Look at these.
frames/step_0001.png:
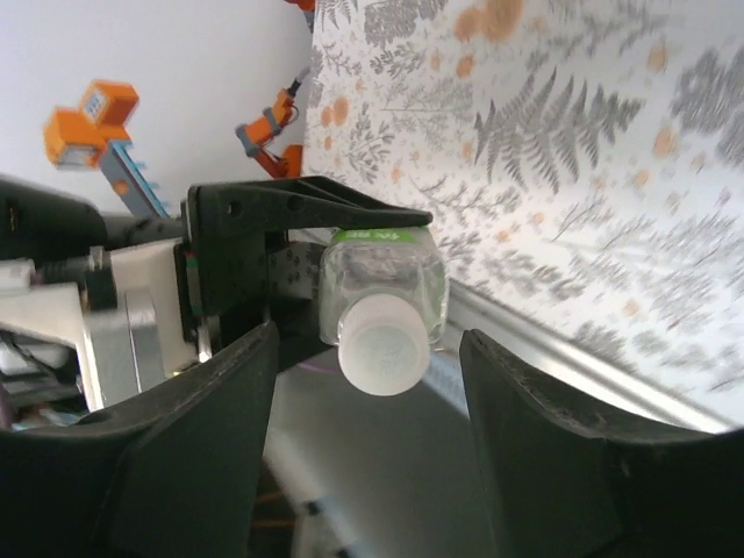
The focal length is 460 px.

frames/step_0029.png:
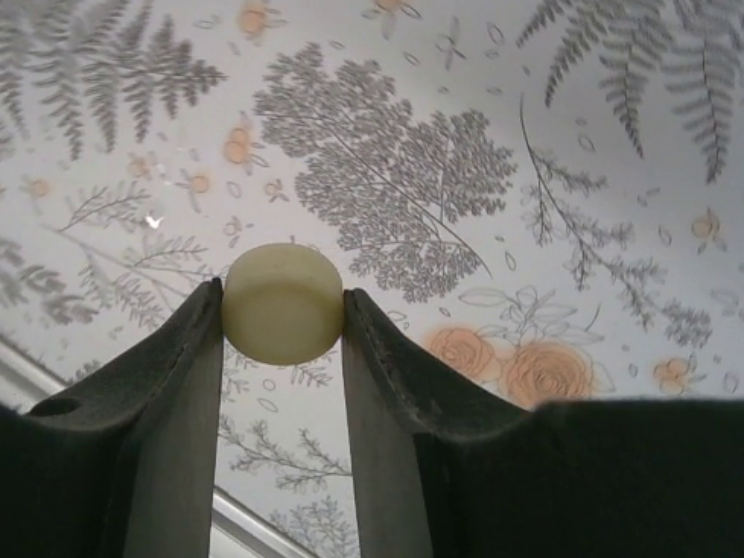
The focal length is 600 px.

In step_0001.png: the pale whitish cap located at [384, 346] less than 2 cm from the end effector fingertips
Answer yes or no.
yes
